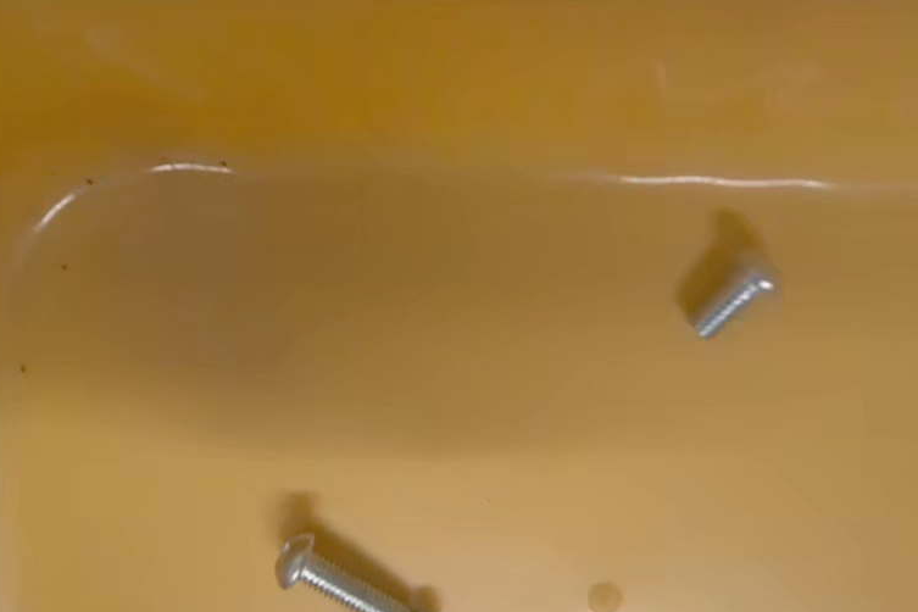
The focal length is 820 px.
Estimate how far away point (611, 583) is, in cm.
13.4
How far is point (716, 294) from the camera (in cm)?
12.2
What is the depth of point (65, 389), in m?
0.13
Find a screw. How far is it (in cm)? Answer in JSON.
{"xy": [305, 567], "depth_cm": 13.5}
